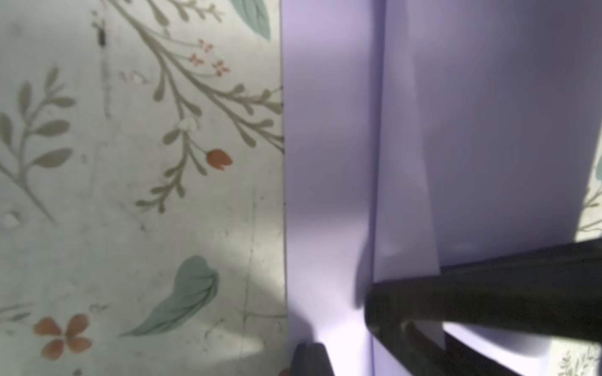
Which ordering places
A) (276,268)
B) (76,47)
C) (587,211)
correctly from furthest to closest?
(587,211)
(276,268)
(76,47)

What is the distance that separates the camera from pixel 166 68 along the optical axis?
72mm

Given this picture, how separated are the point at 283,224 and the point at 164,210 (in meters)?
0.033

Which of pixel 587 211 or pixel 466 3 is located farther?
pixel 587 211

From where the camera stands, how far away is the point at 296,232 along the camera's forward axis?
0.088 meters

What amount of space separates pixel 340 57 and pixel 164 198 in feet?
0.204

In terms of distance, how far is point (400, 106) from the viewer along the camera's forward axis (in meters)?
0.090

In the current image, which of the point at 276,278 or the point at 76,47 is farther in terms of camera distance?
the point at 276,278

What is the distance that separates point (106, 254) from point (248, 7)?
0.071 meters

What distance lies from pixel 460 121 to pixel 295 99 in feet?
0.195

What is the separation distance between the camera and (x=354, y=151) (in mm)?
90

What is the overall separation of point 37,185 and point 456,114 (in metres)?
0.122

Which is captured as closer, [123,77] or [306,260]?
[123,77]

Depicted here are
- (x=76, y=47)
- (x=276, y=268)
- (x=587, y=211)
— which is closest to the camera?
(x=76, y=47)

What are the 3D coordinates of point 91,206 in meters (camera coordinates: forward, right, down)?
(0.072, -0.052, 0.004)

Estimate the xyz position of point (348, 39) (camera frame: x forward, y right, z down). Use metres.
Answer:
(0.083, 0.014, -0.040)

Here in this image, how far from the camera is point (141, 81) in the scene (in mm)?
71

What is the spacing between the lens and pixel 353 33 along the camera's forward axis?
0.084 meters

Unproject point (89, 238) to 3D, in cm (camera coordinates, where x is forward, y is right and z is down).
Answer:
(7.3, -5.4, 1.2)

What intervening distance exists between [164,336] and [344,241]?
6.0 cm

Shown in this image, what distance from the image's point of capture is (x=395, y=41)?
8.7 centimetres

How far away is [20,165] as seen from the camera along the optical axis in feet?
0.219

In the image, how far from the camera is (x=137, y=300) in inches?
3.09
